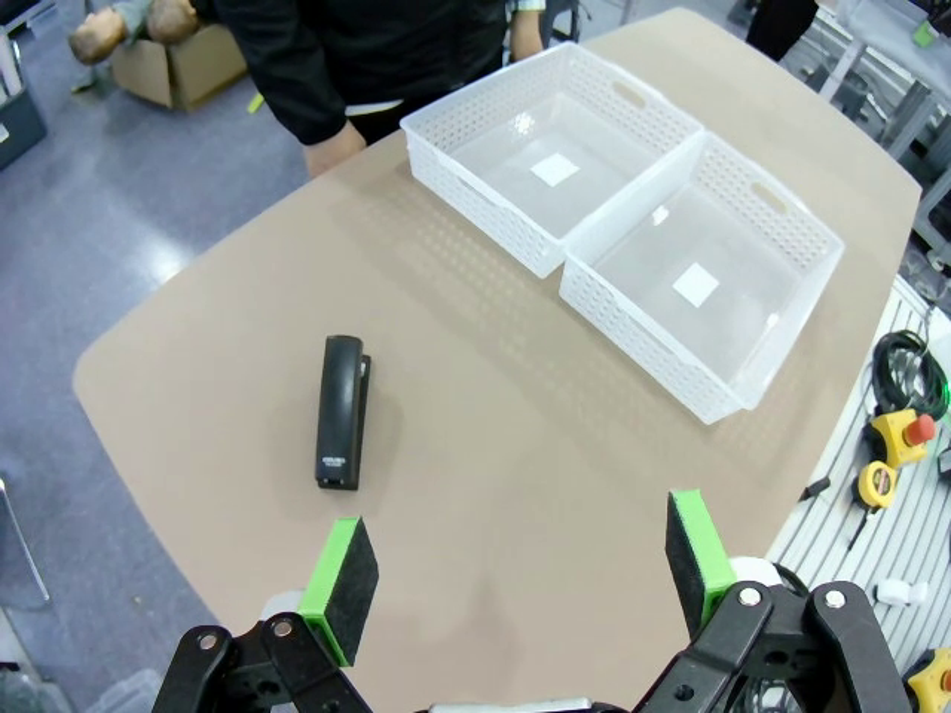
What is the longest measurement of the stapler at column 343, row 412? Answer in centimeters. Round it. I'd say 12 centimeters.
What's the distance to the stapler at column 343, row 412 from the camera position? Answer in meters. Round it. It's 0.40 meters away.
